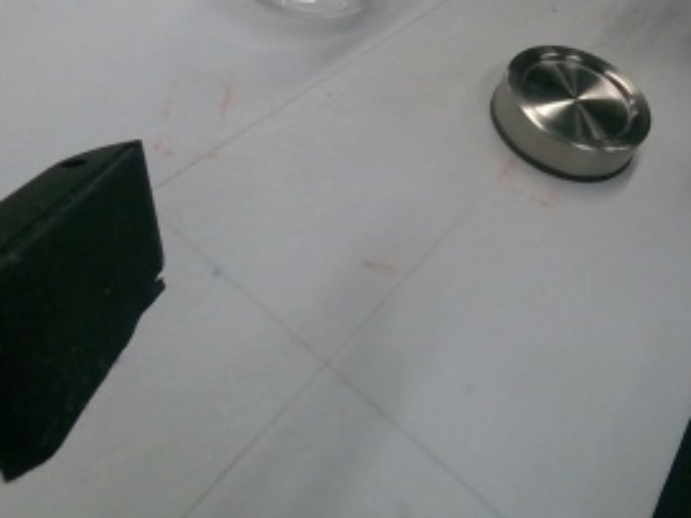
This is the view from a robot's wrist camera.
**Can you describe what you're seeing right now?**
A round, shiny metal object rests on a white surface marked with thin lines and faint reddish marks, with a dark shape at the left and part of a clear object at the top.

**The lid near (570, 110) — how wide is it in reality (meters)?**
0.067 meters

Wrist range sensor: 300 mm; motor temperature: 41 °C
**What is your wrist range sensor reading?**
300 mm

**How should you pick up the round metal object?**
Grip it gently by its sides, since the smooth metal could slip.

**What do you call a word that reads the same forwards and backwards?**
It is called a palindrome.

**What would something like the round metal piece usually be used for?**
It looks like a lid, which is normally used to cover and close a container.

